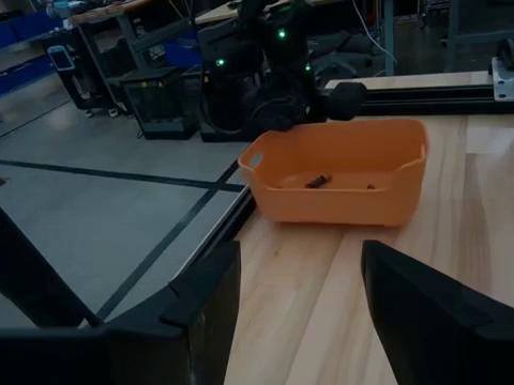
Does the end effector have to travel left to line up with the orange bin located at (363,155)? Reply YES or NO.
NO

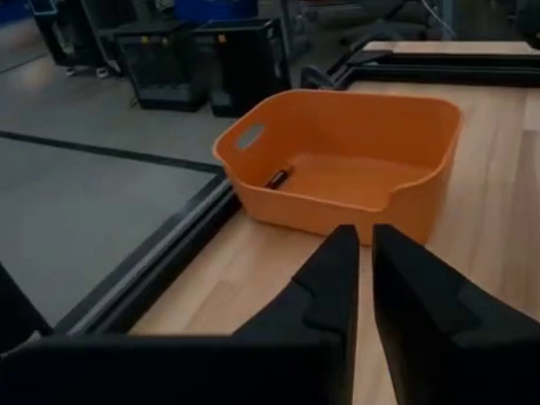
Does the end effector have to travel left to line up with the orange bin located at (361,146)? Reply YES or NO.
NO

